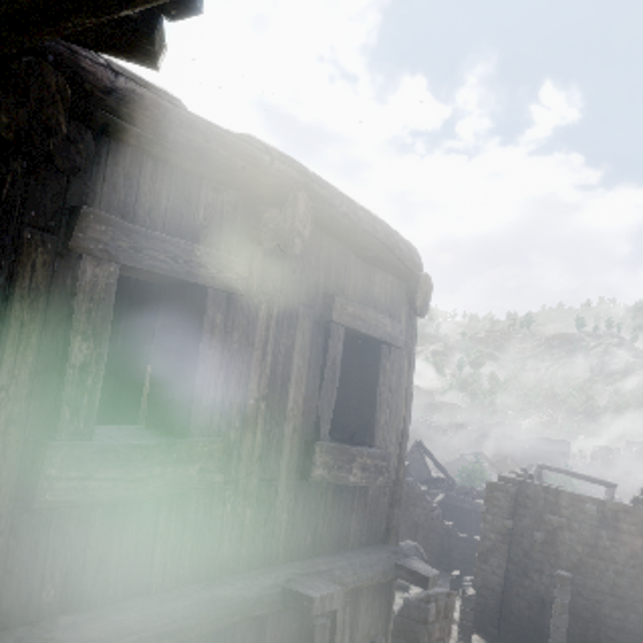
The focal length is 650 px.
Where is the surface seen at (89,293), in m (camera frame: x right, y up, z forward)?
(-1.17, 0.14, 3.09)

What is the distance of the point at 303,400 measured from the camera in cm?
483

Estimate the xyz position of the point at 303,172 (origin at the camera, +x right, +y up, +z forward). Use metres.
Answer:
(-0.15, 1.08, 4.65)

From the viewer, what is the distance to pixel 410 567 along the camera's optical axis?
599 centimetres

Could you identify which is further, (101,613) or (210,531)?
(210,531)

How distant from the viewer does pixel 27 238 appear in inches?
111

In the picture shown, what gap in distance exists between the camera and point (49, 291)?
294 centimetres

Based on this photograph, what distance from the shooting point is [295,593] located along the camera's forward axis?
4.42m

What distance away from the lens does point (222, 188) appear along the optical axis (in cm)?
400

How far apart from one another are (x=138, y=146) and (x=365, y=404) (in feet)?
10.6

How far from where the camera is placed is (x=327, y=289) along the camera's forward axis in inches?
200

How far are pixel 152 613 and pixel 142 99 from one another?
2.77 m

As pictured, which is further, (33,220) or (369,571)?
(369,571)

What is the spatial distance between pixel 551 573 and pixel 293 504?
91.7 ft

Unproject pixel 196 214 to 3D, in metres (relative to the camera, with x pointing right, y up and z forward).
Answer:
(-0.77, 0.65, 3.81)

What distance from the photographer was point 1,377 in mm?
2727

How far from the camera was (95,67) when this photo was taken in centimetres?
307

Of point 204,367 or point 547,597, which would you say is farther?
point 547,597

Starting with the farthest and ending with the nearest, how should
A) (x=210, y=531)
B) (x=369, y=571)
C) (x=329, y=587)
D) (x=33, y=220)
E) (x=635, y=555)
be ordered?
(x=635, y=555) > (x=369, y=571) > (x=329, y=587) > (x=210, y=531) > (x=33, y=220)

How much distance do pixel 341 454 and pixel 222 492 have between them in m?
1.34

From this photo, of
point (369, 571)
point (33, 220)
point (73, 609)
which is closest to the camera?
point (33, 220)

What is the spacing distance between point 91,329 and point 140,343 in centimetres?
306

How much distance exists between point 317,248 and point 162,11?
2.86 meters
